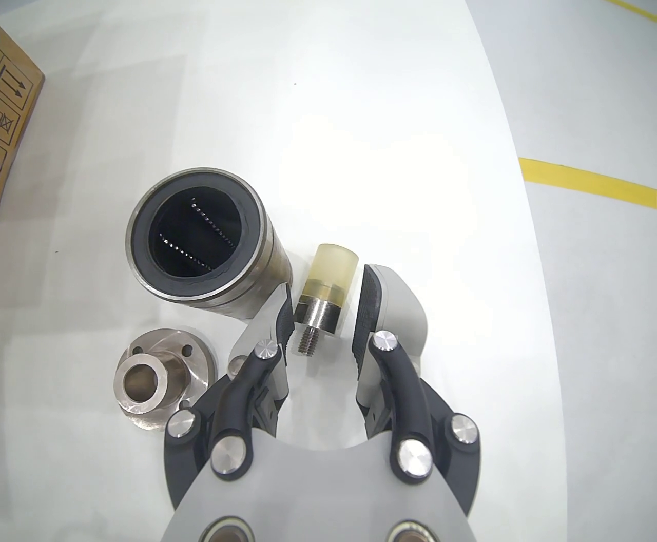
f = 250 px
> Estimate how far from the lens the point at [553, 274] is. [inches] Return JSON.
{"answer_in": 29.1}
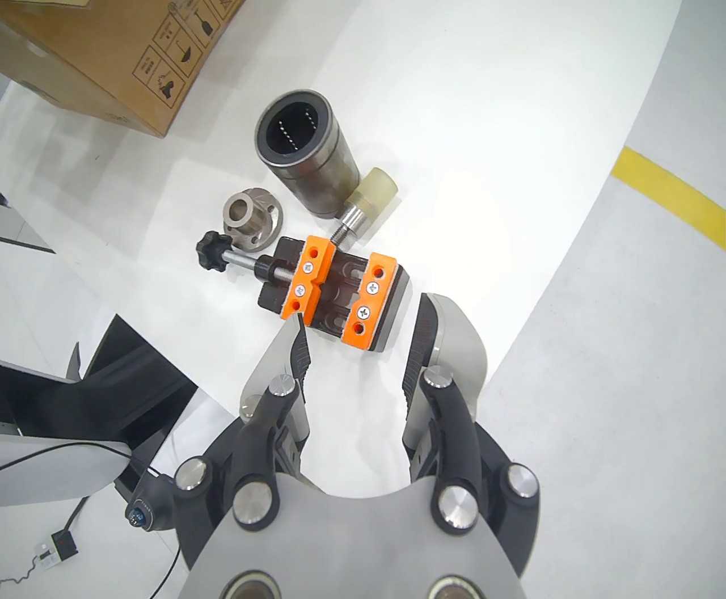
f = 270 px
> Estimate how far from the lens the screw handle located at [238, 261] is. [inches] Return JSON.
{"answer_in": 8.3}
